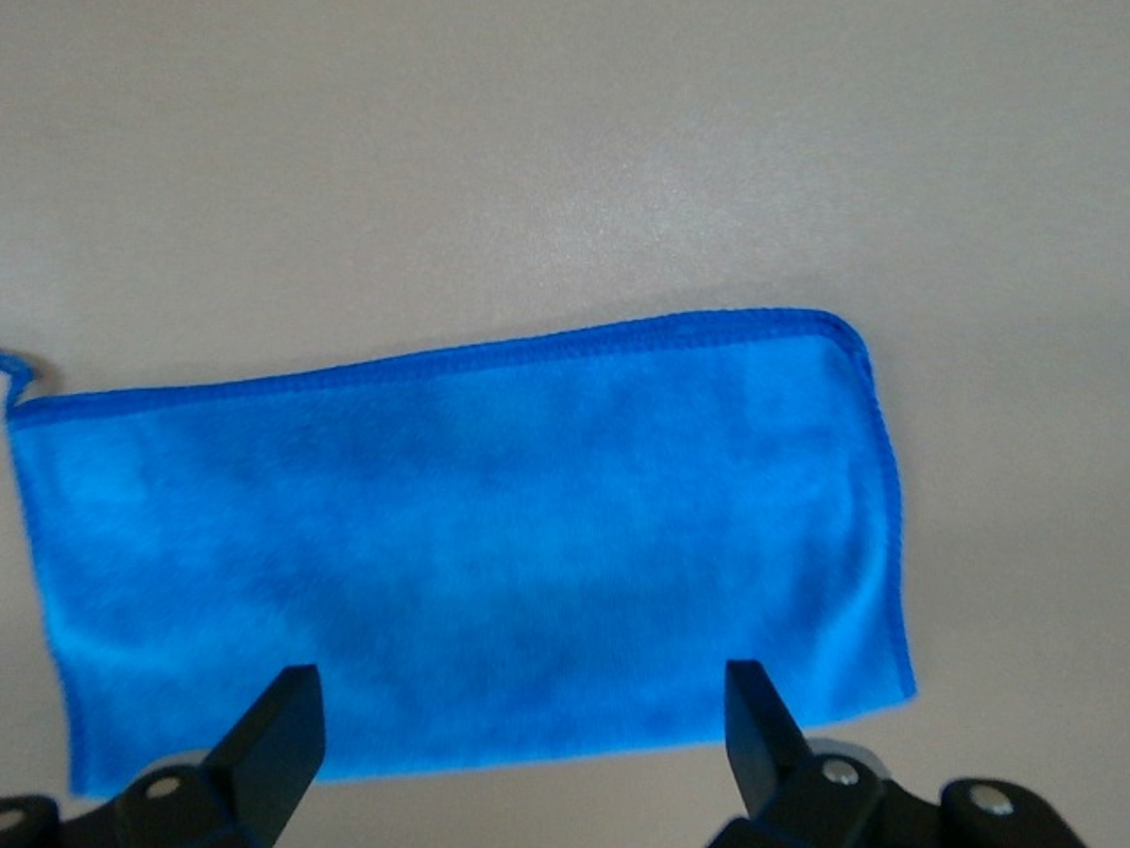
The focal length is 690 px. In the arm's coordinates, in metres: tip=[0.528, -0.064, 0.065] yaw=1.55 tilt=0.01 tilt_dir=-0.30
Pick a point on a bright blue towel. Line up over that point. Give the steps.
Bright blue towel: pixel (519, 543)
Where the gripper would land: (536, 570)
Gap right in the picture ≈ -0.005 m
Gap up in the picture ≈ 0.010 m
Picture right, in the arm's axes = (cos(yaw), sin(yaw)) = (cos(1.55), sin(1.55)) = (0.021, 1.000)
Picture up, in the arm's axes = (-sin(yaw), cos(yaw)) = (-1.000, 0.021)
Move = gap right × picture right + gap up × picture up = -0.005 × (0.021, 1.000) + 0.010 × (-1.000, 0.021) = (-0.010, -0.005) m
Goal = tip + move = (0.528, -0.064) + (-0.010, -0.005) = (0.518, -0.069) m
Distance to move = √((-0.010)² + (-0.005)²) = 0.011 m
Already lined up (within 0.02 m)? 0.011 < 0.02, so yes
